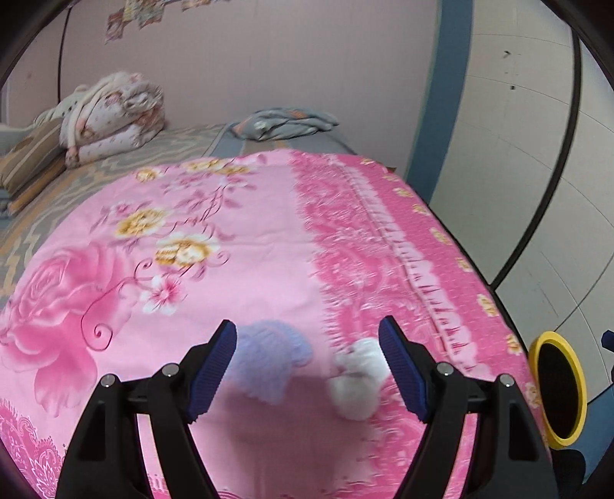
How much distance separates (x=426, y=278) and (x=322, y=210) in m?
0.211

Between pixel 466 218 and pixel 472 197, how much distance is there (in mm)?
124

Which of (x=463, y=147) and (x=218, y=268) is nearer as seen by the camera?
(x=218, y=268)

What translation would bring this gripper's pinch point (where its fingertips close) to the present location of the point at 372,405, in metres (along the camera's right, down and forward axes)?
(0.055, 0.086, 0.035)

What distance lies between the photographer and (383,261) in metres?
0.324

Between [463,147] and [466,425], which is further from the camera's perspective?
[463,147]

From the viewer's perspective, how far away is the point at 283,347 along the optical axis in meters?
0.218

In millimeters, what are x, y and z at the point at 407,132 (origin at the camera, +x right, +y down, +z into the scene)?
(736, -948, 1431)

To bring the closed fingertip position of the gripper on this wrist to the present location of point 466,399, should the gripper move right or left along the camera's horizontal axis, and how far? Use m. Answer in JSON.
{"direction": "right", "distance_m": 0.051}

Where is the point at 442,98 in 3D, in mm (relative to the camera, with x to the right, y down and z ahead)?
(873, -1052, 1056)

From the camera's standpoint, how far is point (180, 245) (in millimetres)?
307

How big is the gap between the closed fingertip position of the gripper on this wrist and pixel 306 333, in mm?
109

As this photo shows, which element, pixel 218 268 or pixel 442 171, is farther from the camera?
pixel 442 171

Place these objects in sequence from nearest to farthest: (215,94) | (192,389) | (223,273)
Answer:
(192,389), (223,273), (215,94)

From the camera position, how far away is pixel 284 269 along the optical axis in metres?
0.293

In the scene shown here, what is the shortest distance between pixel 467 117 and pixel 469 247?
74.0 cm

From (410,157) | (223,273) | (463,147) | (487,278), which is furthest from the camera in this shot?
(410,157)

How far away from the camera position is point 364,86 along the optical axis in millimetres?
1207

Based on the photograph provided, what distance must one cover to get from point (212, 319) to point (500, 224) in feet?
3.894

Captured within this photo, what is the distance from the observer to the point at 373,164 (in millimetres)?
705

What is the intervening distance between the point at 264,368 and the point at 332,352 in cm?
6.8

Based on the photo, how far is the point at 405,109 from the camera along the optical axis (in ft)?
4.297

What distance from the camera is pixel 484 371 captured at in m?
0.195

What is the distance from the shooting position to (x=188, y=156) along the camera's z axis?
0.774 meters

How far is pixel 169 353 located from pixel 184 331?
31 mm

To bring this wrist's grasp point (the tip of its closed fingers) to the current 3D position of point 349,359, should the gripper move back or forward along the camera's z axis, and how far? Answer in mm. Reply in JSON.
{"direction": "forward", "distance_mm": 68}

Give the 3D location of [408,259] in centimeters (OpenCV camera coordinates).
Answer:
(15.4, -0.3, 33.4)
